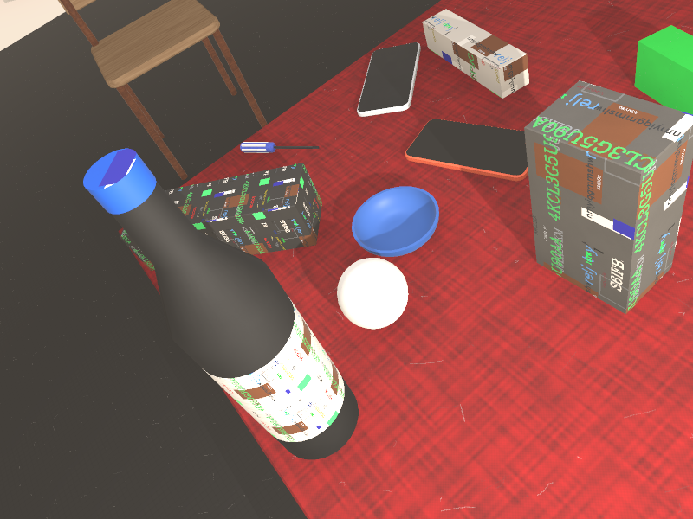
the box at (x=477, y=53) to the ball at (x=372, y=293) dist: 38 centimetres.
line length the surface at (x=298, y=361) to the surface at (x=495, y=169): 34 centimetres.
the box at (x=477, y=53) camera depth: 70 centimetres.
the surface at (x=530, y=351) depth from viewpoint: 47 centimetres.
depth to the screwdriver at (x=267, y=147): 76 centimetres.
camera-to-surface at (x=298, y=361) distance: 38 centimetres.
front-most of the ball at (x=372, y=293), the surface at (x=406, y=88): The ball at (x=372, y=293).
